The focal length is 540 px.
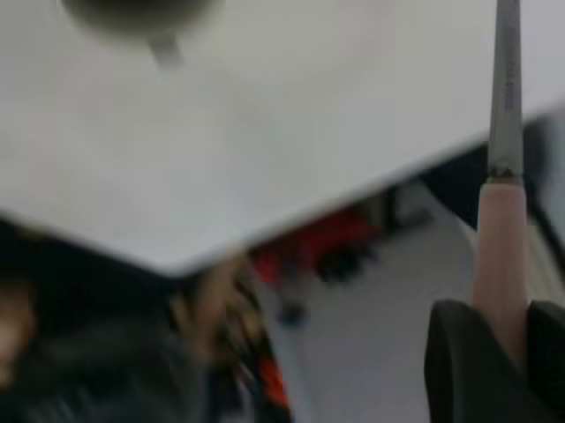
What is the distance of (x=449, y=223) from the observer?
1.430m

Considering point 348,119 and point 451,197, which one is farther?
point 451,197

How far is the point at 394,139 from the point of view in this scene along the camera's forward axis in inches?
24.86

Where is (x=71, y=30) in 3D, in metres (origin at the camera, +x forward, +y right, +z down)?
(0.360, -0.143, -0.124)

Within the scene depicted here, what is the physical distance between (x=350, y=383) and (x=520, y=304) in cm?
142.5

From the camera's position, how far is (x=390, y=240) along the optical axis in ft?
4.907

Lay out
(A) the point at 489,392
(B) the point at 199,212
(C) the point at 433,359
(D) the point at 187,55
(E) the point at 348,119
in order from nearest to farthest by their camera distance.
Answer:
1. (A) the point at 489,392
2. (C) the point at 433,359
3. (D) the point at 187,55
4. (E) the point at 348,119
5. (B) the point at 199,212

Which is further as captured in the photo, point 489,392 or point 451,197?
point 451,197

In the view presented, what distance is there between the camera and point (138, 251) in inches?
26.66

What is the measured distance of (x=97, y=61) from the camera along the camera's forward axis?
39.0 cm

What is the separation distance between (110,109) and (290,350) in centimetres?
122.5

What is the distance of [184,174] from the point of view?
557 millimetres

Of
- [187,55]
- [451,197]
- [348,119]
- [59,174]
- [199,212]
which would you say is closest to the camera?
[187,55]

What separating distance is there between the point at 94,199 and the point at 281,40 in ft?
0.826

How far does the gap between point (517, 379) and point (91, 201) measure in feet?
1.684

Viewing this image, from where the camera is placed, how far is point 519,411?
0.083m

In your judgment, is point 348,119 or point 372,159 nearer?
point 348,119

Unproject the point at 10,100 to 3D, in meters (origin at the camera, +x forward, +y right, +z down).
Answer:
(0.397, -0.202, -0.085)

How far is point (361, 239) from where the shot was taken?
4.773 ft

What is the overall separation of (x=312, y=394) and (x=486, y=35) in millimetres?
1199

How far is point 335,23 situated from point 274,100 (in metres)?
0.091

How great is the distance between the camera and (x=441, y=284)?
1410 millimetres

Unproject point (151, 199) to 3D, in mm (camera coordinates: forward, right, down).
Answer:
(579, -146, -20)
